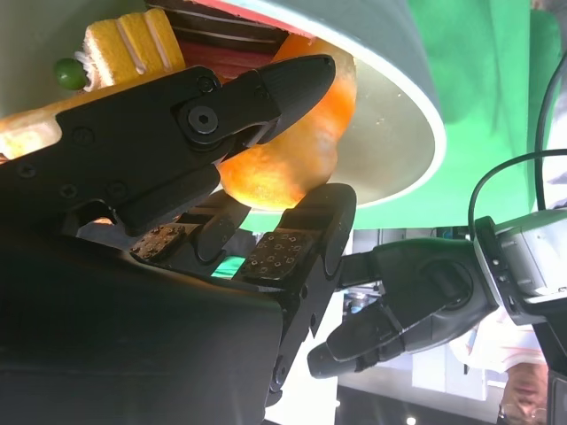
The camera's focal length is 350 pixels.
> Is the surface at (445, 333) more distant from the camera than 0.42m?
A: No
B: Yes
A
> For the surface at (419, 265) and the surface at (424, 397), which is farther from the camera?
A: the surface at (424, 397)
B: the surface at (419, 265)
A
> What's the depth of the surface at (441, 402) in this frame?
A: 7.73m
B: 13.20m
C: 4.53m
C
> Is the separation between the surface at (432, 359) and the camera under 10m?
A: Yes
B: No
A
